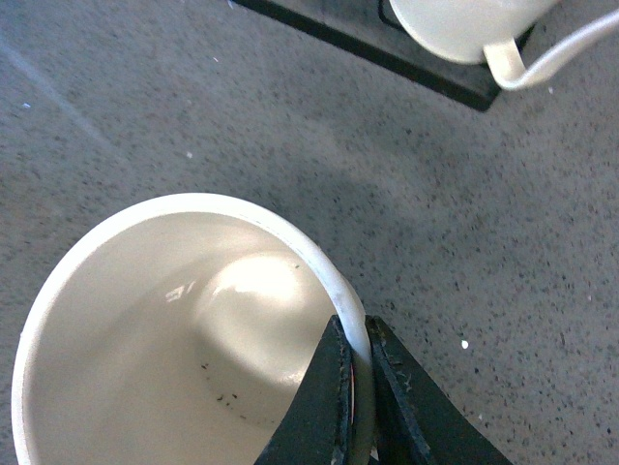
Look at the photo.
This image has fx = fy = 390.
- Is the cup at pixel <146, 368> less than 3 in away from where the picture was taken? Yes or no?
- no
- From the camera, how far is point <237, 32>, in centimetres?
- Looks like 27.9 cm.
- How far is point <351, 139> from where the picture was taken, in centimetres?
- 24.8 cm, roughly.
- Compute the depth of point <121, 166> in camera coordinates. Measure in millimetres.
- Around 246 mm.
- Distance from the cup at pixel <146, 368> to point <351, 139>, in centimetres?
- It's about 17.8 cm.
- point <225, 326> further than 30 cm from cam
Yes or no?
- no
